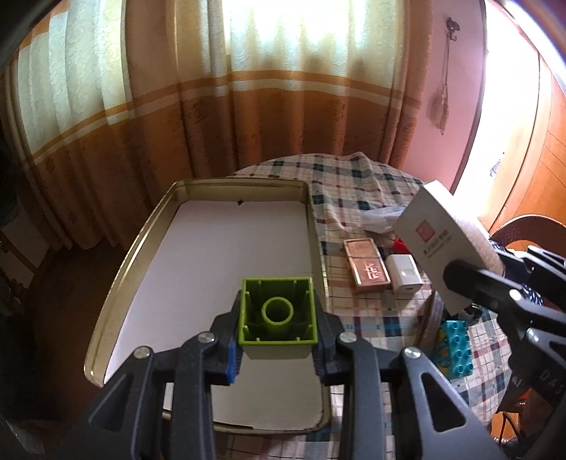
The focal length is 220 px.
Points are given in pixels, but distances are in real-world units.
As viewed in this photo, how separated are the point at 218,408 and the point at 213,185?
282mm

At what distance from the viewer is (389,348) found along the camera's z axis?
0.597 feet

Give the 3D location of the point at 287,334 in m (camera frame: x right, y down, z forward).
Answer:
(0.005, 0.042, 0.092)

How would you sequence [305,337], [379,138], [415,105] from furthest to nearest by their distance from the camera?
[379,138] → [415,105] → [305,337]

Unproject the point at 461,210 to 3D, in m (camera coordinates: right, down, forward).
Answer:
(0.113, -0.019, 0.095)

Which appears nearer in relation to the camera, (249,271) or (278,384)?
(278,384)

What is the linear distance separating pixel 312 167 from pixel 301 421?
414mm

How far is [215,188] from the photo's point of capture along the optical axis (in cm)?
30.6

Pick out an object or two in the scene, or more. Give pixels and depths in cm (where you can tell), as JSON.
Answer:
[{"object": "green brick", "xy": [278, 311], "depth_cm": 9.6}, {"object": "gold tin", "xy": [311, 226]}]

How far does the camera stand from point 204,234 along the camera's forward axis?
27.3 centimetres

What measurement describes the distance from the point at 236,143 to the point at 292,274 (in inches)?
23.20

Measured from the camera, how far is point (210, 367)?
0.07 metres

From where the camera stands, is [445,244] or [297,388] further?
[297,388]

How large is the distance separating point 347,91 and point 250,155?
0.40 m

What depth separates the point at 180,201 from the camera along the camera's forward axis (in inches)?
12.04

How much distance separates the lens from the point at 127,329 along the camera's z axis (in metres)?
0.17

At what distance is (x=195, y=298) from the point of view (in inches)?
8.20

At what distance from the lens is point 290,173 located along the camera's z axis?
1.316 feet
